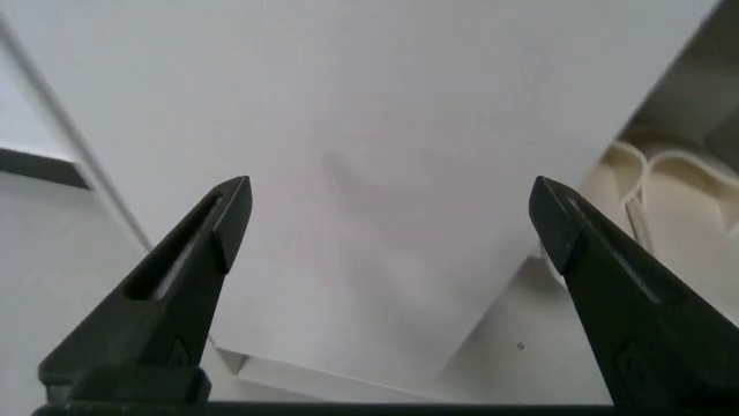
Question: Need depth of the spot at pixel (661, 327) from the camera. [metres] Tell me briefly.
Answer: About 0.072 metres from the camera.

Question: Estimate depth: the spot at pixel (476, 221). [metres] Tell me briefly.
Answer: 0.216 metres, roughly.

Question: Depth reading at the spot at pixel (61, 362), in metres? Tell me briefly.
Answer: Approximately 0.065 metres.

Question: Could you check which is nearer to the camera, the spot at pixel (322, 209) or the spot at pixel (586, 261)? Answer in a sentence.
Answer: The spot at pixel (586, 261) is the nearer one.

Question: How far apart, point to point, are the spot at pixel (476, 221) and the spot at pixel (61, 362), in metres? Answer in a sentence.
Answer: That's roughly 0.191 metres.

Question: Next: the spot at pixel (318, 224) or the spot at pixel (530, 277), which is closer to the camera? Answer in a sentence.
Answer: The closer one is the spot at pixel (318, 224).

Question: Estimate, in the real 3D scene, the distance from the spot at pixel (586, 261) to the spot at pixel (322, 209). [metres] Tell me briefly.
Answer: Close to 0.163 metres.

